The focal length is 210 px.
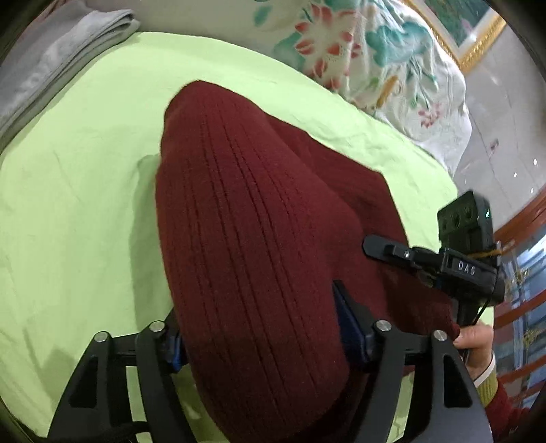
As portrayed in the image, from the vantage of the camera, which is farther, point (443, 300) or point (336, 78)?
point (336, 78)

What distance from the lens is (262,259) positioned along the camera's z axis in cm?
7.9

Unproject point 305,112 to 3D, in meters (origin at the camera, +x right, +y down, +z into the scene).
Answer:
(0.062, -0.199, 0.316)

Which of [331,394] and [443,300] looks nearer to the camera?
[331,394]

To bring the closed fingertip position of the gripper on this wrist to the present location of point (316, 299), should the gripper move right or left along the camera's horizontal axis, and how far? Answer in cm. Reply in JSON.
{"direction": "right", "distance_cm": 1.9}

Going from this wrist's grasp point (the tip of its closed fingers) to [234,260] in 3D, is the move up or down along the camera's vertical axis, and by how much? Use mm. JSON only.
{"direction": "up", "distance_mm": 23}

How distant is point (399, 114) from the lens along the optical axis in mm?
483

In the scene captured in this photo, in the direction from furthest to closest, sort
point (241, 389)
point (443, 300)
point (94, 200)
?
point (443, 300) > point (94, 200) > point (241, 389)

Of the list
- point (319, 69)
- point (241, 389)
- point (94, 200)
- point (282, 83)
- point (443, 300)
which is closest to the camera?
point (241, 389)

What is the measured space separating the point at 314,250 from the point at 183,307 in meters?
0.060

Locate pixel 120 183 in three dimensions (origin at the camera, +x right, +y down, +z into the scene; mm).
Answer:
(-124, -39, 142)

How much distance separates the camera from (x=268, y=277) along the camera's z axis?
0.077m

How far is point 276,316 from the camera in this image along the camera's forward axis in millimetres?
72

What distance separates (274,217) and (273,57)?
453mm

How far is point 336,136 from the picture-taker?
13.38 inches

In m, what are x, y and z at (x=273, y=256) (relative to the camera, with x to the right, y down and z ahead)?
(0.002, 0.010, 0.081)

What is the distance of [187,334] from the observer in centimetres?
7.0

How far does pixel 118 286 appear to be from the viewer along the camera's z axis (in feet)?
0.366

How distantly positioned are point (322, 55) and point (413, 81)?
31.6 centimetres

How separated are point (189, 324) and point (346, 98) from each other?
0.574m

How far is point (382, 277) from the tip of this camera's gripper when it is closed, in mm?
116

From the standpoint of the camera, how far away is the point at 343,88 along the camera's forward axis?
1.352 feet

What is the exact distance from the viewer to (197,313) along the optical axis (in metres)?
0.072

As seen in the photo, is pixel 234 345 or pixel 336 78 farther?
pixel 336 78

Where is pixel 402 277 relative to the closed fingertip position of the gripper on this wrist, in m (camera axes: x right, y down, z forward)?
(0.132, 0.012, 0.043)

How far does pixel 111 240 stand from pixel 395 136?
680mm

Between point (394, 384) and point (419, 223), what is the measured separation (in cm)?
41.5
